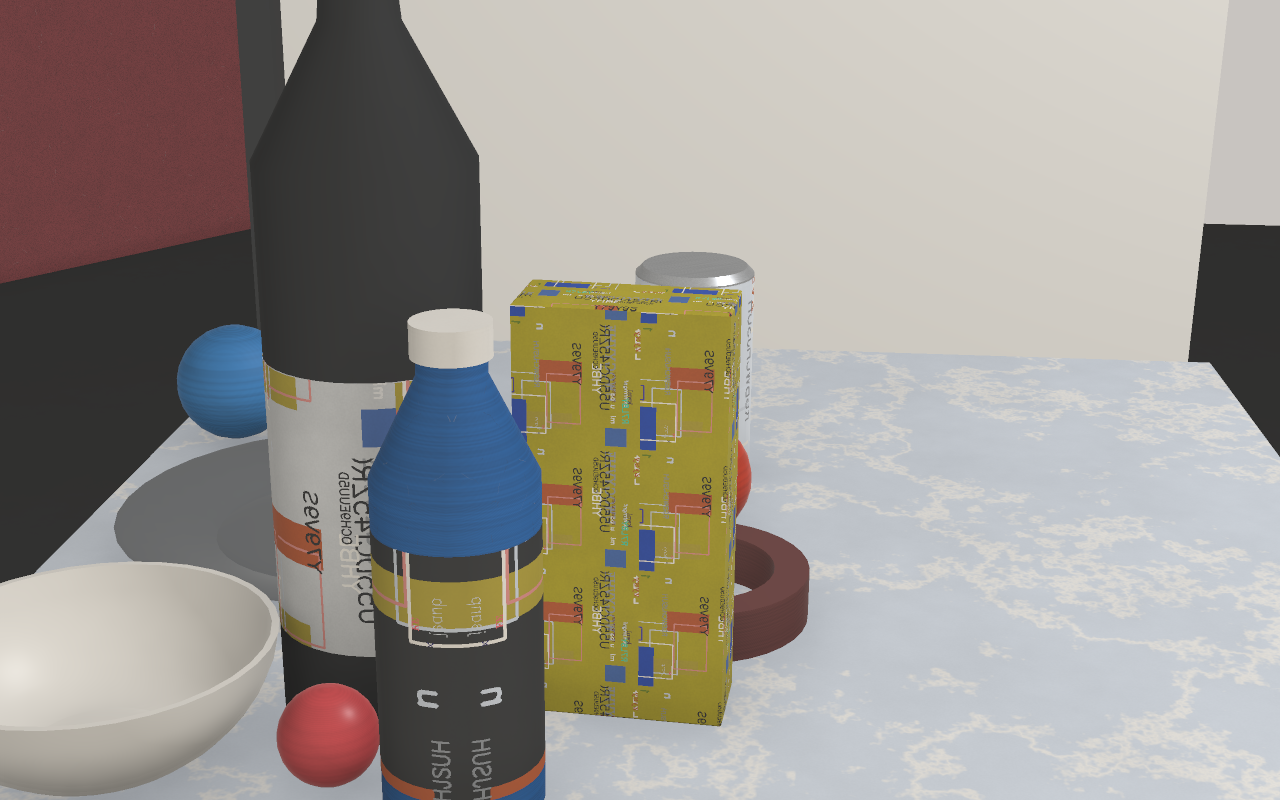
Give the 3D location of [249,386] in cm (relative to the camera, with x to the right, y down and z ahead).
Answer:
(-22.7, -0.8, 101.3)

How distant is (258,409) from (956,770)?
499 mm

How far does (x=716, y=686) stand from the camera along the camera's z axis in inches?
28.28

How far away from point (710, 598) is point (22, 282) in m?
4.18

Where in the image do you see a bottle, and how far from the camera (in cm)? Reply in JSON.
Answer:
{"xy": [457, 579], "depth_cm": 61.1}

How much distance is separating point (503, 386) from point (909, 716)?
18.90 inches

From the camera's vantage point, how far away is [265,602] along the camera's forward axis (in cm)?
71.7

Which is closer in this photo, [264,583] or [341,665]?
[341,665]

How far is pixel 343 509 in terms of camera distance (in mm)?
676

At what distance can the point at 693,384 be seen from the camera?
2.224 ft

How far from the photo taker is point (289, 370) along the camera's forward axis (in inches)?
26.26

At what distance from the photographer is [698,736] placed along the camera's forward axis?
0.72 m

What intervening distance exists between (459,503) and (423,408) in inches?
1.41

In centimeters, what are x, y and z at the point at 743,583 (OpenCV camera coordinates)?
(5.1, 9.0, 85.5)

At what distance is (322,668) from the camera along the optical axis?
0.70 meters

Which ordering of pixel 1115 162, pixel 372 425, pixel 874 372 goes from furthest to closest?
pixel 1115 162 → pixel 874 372 → pixel 372 425

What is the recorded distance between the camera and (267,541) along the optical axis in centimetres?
89.3

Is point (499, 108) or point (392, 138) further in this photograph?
point (499, 108)
